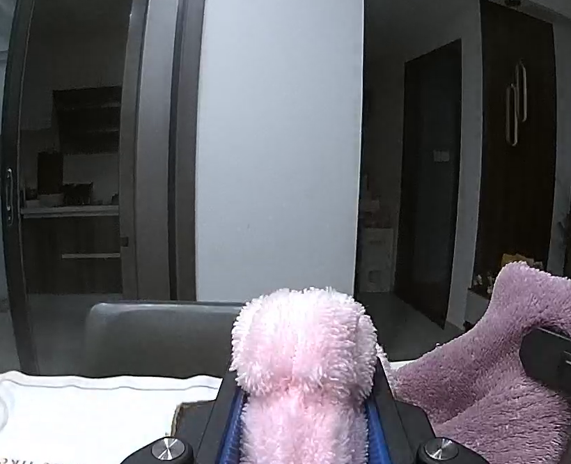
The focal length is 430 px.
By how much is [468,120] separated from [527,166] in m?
0.498

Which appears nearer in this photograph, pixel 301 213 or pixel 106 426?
pixel 106 426

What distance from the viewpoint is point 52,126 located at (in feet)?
10.791

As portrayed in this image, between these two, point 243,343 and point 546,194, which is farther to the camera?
point 546,194

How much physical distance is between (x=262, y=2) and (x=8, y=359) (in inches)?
68.96

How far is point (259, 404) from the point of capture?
0.288 feet

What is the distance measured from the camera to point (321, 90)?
1475 millimetres

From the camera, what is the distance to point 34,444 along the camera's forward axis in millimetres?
449

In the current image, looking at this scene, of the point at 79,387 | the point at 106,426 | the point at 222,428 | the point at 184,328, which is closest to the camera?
the point at 222,428

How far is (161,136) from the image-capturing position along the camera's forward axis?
152.6 cm

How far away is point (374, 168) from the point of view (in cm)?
385.5

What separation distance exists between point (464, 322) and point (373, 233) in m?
1.289

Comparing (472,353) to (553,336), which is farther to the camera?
(472,353)

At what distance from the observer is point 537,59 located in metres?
2.404

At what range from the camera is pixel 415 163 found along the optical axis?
11.265 feet

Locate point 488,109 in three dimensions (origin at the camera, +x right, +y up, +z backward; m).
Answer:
(1.258, 0.789, -2.396)

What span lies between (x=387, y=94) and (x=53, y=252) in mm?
3178

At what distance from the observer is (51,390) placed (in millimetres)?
594

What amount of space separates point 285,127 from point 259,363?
143.9 centimetres

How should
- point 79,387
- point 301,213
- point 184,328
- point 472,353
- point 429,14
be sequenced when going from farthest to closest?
point 429,14, point 301,213, point 184,328, point 79,387, point 472,353

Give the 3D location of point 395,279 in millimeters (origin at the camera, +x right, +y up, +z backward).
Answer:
(982, -417, -3739)

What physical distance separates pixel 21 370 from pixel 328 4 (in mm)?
1902

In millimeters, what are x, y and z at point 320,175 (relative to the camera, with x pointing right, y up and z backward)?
(124, 203, -1518)
